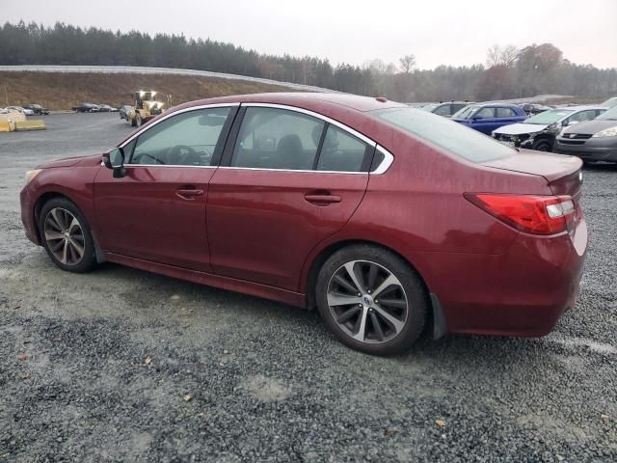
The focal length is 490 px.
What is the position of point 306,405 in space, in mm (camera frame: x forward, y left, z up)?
(2549, 13, -914)

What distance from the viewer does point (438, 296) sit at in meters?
2.74

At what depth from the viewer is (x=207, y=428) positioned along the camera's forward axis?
237cm

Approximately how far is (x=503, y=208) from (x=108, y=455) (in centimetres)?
225

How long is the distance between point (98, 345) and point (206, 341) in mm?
703

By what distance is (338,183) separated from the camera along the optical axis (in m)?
2.95

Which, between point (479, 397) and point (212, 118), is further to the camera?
point (212, 118)

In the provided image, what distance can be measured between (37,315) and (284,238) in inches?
80.3

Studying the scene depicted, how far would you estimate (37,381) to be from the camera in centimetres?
279

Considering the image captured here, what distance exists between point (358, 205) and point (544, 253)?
103 centimetres

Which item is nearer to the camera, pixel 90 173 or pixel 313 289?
pixel 313 289

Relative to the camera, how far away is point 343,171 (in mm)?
2988

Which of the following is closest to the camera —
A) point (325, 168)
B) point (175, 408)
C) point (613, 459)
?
point (613, 459)

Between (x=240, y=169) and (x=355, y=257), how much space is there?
1062mm

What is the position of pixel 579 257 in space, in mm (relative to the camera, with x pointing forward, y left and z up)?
(2703, -1512, -142)

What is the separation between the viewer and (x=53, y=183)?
441 cm

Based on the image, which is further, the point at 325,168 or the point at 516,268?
the point at 325,168

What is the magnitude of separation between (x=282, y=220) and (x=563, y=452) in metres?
1.94

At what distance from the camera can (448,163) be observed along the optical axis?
8.96 feet

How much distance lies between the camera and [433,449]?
2215 mm

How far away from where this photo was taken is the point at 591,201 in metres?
7.70

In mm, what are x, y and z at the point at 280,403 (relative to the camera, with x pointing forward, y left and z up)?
(2564, 150, -910)

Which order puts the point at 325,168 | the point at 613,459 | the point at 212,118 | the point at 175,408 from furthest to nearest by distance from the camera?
the point at 212,118
the point at 325,168
the point at 175,408
the point at 613,459
